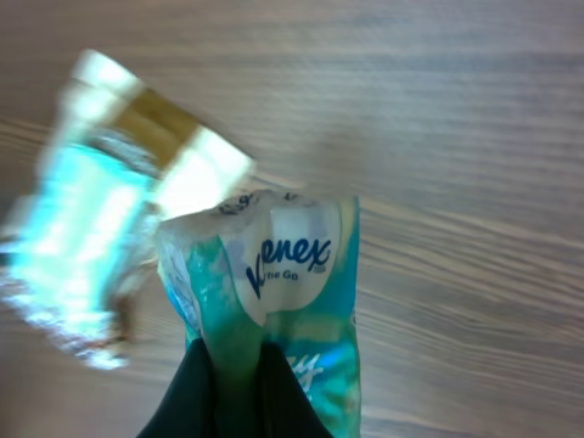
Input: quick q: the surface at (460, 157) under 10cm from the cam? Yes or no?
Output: no
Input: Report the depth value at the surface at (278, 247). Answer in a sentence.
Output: From the look of it, the surface at (278, 247) is 9.2cm from the camera.
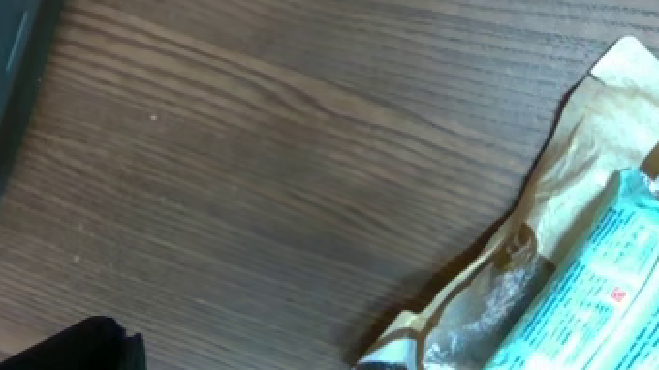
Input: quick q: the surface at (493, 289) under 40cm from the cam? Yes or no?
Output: yes
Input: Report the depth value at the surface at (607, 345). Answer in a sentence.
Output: From the look of it, the surface at (607, 345) is 24.3cm from the camera.
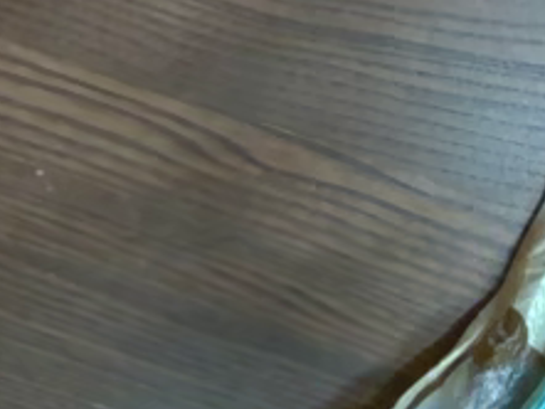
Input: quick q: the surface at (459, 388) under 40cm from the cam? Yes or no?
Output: yes
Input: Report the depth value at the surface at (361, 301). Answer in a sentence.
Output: From the look of it, the surface at (361, 301) is 30.1cm from the camera.
